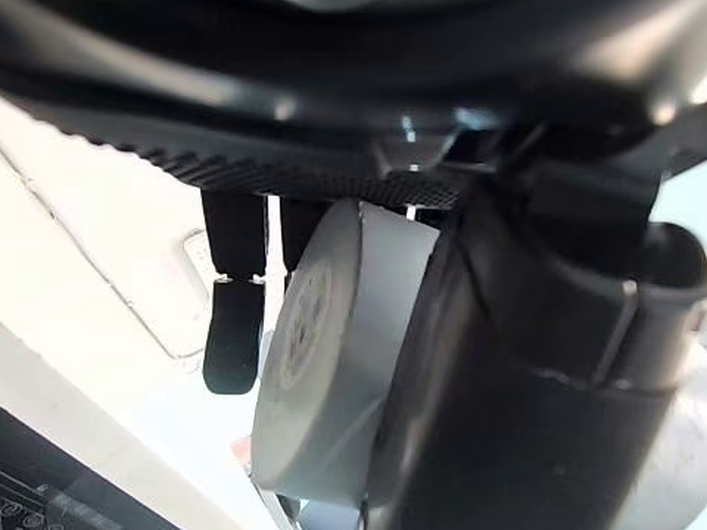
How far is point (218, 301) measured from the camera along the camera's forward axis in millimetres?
152

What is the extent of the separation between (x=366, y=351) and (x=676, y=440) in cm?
8.6

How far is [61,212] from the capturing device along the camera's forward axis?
0.800 meters

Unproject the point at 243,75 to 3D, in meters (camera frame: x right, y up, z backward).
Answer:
(-0.011, 0.019, -0.049)

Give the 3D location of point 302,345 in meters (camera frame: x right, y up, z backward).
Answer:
(-0.011, -0.018, -0.100)

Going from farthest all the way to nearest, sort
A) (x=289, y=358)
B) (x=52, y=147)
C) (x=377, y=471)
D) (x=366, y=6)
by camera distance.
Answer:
1. (x=52, y=147)
2. (x=289, y=358)
3. (x=377, y=471)
4. (x=366, y=6)

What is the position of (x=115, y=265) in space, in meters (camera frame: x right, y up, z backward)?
(-0.443, -0.005, -0.880)

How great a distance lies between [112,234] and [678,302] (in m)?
0.938

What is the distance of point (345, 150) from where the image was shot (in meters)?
0.055

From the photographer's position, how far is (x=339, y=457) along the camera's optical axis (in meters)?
0.083

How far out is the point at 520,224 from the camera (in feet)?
0.164

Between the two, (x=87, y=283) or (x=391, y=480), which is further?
(x=87, y=283)

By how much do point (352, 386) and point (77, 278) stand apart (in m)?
0.775

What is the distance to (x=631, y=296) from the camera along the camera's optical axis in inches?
1.74

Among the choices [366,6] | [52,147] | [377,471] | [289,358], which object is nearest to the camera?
[366,6]

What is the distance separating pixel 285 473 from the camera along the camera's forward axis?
8.9cm

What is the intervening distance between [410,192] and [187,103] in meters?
0.053

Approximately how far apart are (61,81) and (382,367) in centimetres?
5.7

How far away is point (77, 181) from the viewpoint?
2.611ft

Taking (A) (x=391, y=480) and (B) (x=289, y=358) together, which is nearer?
(A) (x=391, y=480)

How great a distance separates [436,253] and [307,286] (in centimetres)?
5.3

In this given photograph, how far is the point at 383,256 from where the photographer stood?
85 mm

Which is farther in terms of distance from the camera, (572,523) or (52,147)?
(52,147)
